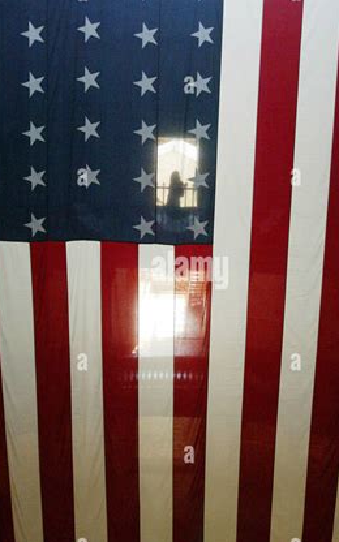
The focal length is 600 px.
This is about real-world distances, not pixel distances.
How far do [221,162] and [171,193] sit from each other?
0.60m

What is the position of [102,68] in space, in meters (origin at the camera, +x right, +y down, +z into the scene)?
(-0.67, -2.03, 6.18)

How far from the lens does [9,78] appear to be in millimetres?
6166

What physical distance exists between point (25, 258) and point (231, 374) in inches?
99.2

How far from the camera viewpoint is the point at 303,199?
6.22m

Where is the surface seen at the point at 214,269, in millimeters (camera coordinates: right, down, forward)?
(474, -17, 6279)

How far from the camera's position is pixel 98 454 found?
21.8 feet

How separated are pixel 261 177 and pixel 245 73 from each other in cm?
104

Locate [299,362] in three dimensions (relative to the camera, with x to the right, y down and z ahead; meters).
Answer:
(1.41, 1.00, 6.41)

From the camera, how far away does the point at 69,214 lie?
6.32 metres

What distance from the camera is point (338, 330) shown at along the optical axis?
6.36 m

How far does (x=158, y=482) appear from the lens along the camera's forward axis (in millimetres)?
6645

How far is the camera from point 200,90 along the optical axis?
6.12 m

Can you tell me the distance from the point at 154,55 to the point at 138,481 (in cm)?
456

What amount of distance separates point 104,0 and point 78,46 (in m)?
0.51

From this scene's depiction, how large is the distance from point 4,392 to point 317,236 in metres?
3.75

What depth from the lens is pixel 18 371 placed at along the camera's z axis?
651 centimetres

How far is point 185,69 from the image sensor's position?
6113mm
